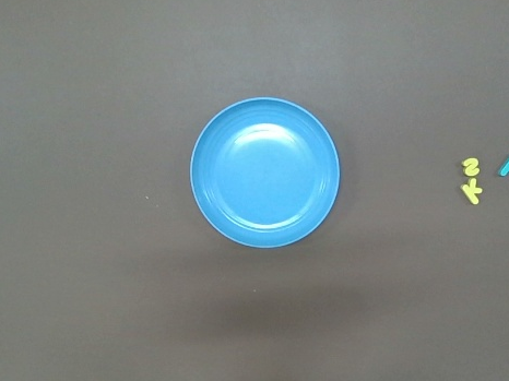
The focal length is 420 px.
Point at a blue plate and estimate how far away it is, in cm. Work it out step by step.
Location: (264, 171)
Edges: (190, 172), (340, 172)
Size in the image = 340 − 190 = 150 px
Actual size ≈ 20.0 cm
Depth = focal length × actual size ÷ size in the image = 420 × 20.0 ÷ 150 = 56.0 cm
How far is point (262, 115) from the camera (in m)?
0.557
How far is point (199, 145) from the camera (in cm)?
55.8
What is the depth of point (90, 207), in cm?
59.7
